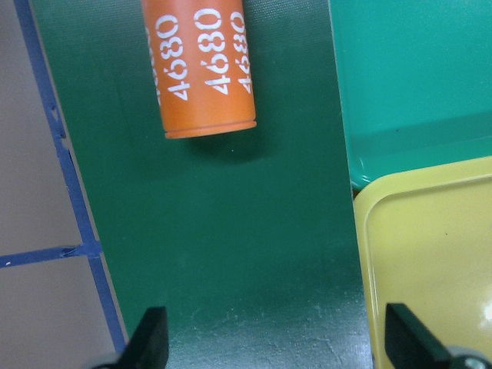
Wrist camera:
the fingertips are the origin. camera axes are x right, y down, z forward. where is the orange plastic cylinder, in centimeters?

(-3.3, -11.9, -1.3)

